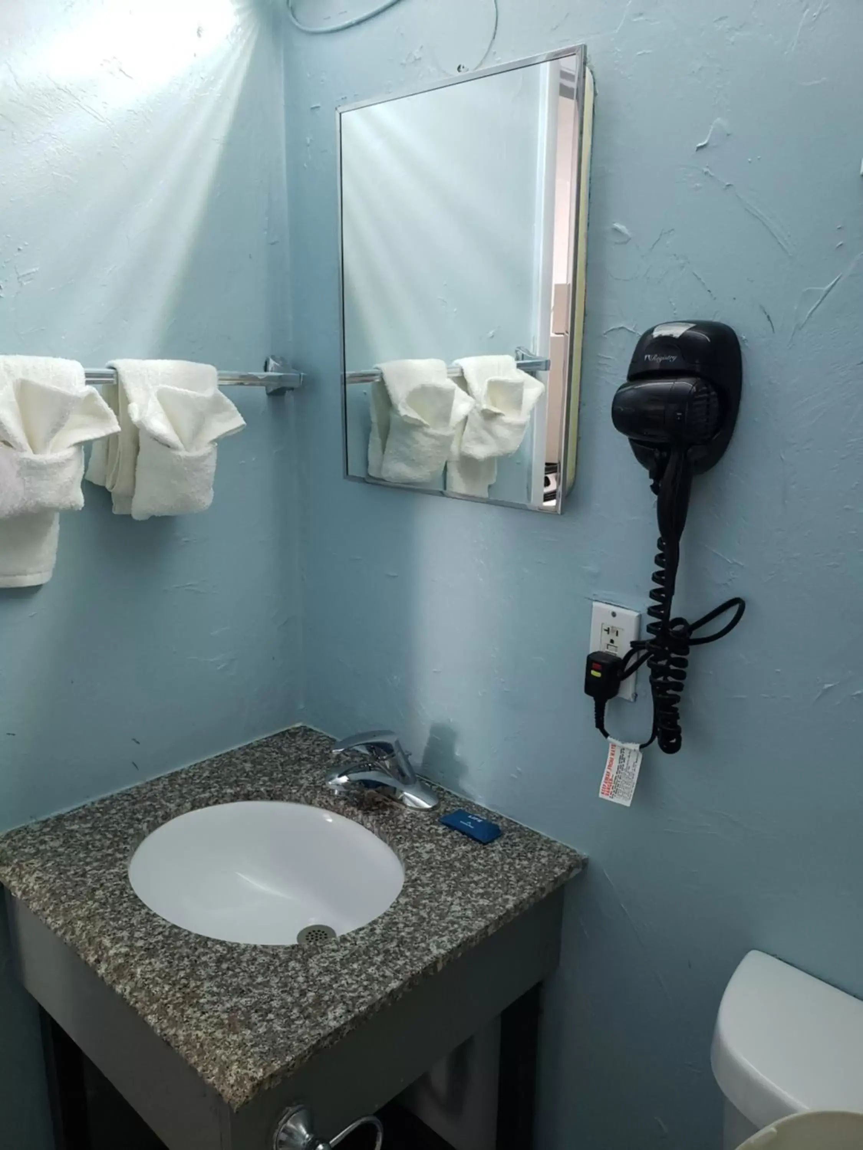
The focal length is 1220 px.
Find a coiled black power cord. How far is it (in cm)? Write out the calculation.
Position in the image: (663, 623)
Opposite edges: (642, 748), (684, 453)
Size in pixels = sqrt((684 - 642)**2 + (748 - 453)**2) = 298 px
True size ~ 33.7 cm
Distance = focal length * true size / size in pixels = 1220 * 33.7 / 298 = 138.0 cm
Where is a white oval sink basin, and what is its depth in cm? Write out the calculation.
Position in the image: (265, 872)
Opposite edges: (129, 869), (403, 876)
Size in pixels = sqrt((403 - 129)**2 + (876 - 869)**2) = 274 px
True size ~ 37.0 cm
Distance = focal length * true size / size in pixels = 1220 * 37.0 / 274 = 164.7 cm
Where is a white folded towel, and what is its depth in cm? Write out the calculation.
Position in the image: (162, 437)
Opposite edges: (140, 519), (184, 361)
Size in pixels = sqrt((184 - 140)**2 + (519 - 361)**2) = 164 px
True size ~ 20.6 cm
Distance = focal length * true size / size in pixels = 1220 * 20.6 / 164 = 153.2 cm
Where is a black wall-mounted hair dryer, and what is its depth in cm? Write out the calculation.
Position in the image: (673, 452)
Opposite edges: (663, 749), (684, 324)
Size in pixels = sqrt((684 - 663)**2 + (749 - 324)**2) = 426 px
True size ~ 45.7 cm
Distance = focal length * true size / size in pixels = 1220 * 45.7 / 426 = 130.9 cm
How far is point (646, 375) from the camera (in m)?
1.314
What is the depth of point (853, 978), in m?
1.333
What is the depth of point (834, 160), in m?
1.221
